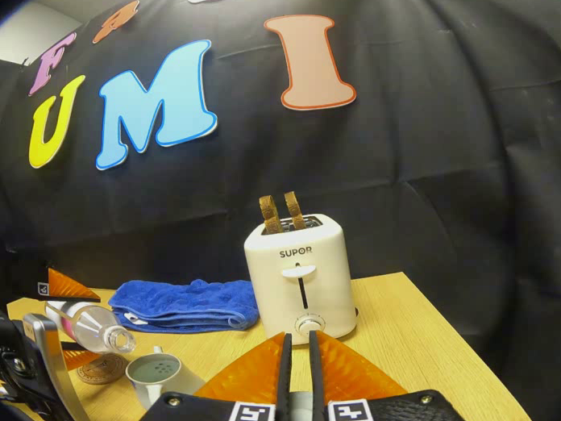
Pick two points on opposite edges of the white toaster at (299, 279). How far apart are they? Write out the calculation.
Real size: about 11.3 cm
Endpoints: (254, 289), (348, 270)
Size in pixels = sqrt((348 - 254)^2 + (289 - 270)^2) = 96 px
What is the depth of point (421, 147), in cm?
45.2
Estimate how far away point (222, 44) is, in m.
0.453
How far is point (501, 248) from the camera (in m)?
0.368
